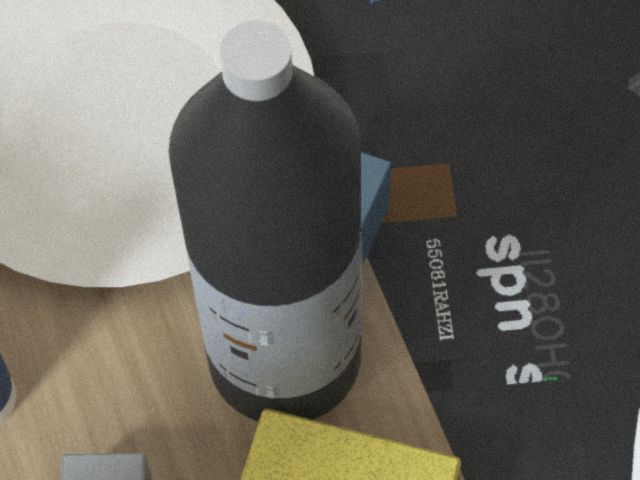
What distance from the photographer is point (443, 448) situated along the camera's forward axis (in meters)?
0.988

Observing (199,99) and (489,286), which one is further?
(489,286)

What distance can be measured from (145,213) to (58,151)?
70mm

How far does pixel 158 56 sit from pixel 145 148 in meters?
0.067

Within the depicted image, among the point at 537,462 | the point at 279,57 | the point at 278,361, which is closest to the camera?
the point at 279,57

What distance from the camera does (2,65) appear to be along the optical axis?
43.43 inches

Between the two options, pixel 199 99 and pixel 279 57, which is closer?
pixel 279 57

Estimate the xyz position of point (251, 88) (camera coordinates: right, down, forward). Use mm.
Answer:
(-29, -63, 740)

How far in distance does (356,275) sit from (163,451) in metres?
0.174

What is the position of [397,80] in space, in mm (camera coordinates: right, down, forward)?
(48, -99, 1102)

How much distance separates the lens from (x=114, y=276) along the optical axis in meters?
1.024

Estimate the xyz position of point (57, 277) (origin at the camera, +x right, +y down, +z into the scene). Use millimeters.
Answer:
(-151, 22, 1024)

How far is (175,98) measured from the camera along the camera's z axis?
1.094m

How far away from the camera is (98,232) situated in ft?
3.435

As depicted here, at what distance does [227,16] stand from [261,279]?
322 millimetres

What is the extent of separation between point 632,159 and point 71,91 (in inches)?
13.62

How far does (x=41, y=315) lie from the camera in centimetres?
103.1

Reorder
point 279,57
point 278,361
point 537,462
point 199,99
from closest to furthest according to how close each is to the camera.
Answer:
point 279,57, point 199,99, point 278,361, point 537,462

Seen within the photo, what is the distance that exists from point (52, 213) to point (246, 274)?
25.9cm

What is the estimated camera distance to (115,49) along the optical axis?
3.646 feet

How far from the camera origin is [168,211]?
1.055m

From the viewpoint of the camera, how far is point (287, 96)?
0.756 meters
